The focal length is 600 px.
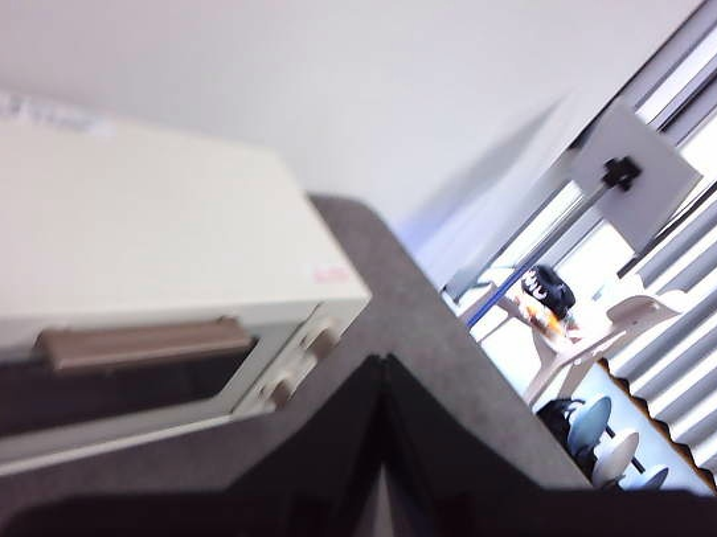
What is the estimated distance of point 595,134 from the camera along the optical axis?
1361 millimetres

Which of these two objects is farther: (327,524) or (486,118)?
(486,118)

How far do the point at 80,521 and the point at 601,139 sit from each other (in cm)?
144.8

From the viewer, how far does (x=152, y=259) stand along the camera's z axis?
412 mm

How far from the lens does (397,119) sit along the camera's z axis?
41.41 inches

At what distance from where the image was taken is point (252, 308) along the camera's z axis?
1.467 ft

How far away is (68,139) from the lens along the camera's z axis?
1.472 ft

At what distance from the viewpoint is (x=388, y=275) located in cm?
103.9

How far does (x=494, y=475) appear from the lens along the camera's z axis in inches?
3.20

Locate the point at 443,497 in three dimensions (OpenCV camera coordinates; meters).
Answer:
(0.010, 0.026, 0.069)

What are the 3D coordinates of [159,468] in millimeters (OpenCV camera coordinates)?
(-176, 177, 546)

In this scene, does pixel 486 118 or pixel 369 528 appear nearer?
pixel 369 528

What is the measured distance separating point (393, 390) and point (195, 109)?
2.424 ft

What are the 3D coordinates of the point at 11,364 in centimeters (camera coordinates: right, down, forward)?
(-20.0, 5.5, 35.8)

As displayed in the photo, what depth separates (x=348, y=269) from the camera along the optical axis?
550mm

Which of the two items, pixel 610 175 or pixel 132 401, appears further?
pixel 610 175

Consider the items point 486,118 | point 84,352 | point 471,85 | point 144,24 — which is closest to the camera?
point 84,352

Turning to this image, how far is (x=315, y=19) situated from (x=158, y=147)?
0.357 meters

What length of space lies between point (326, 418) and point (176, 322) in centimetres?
32.6

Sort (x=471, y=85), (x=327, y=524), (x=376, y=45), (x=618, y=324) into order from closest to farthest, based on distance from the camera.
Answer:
(x=327, y=524)
(x=376, y=45)
(x=471, y=85)
(x=618, y=324)

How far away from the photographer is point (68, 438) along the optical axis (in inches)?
18.35

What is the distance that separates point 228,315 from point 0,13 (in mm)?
393

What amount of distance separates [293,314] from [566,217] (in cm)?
107.2
